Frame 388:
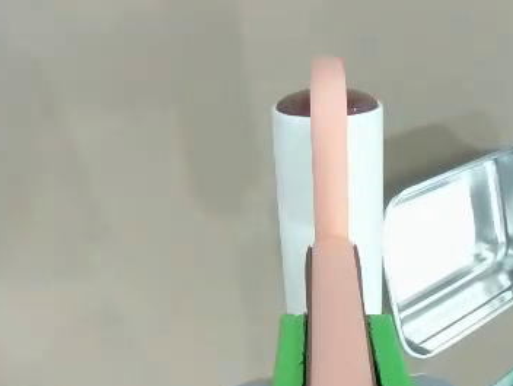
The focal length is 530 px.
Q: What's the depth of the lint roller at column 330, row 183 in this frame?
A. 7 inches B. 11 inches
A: A
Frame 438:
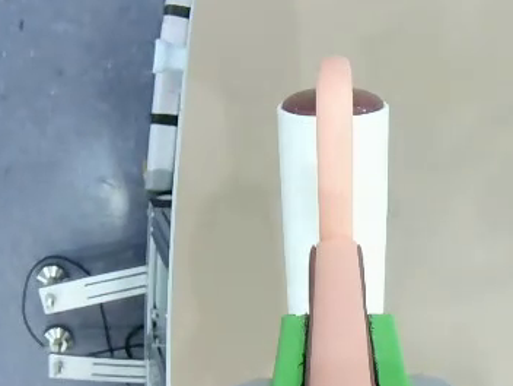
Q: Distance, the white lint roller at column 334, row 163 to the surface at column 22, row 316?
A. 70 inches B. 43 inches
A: B
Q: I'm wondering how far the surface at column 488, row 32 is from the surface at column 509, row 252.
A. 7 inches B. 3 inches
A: A
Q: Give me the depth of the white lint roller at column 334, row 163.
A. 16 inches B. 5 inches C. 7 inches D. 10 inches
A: C
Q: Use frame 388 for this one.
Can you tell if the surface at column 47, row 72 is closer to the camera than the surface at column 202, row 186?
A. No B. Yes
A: B
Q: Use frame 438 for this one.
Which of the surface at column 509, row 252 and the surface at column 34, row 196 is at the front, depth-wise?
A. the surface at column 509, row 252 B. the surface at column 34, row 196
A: A
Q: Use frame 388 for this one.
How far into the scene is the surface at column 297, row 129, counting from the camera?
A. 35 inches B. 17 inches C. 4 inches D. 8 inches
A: D
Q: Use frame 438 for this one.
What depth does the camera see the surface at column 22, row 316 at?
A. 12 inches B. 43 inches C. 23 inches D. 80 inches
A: B
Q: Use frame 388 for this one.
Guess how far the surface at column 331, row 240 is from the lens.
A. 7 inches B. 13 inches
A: A
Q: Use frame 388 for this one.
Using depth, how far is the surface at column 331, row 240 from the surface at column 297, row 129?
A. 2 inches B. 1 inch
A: A
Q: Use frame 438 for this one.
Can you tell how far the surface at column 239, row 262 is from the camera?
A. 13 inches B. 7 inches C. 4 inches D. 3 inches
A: A
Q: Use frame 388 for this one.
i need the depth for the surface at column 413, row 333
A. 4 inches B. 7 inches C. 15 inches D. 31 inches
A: C
